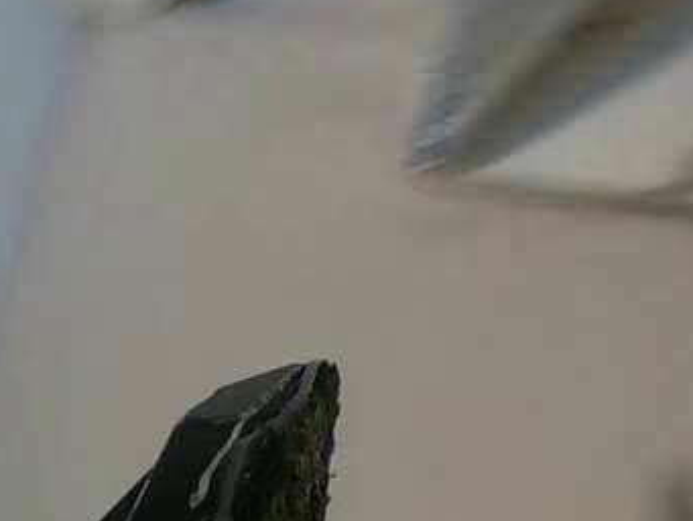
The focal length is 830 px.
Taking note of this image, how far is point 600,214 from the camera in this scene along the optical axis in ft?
0.693

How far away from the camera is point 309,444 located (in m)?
0.097

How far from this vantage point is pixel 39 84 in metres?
0.851

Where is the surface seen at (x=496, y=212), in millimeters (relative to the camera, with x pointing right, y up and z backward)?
(45, 14, -245)

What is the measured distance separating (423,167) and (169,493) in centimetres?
21.7

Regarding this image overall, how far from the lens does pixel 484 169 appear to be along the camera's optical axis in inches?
10.00

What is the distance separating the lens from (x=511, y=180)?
0.799 feet

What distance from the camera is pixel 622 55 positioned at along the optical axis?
0.218 m

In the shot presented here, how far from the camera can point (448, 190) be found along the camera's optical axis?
26.6cm

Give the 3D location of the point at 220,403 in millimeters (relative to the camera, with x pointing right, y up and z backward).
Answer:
(-13, -15, -88)

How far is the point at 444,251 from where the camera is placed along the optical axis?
261 mm

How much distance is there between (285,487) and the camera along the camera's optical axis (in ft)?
0.279

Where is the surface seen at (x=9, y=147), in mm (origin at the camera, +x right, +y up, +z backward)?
(-321, 107, -851)
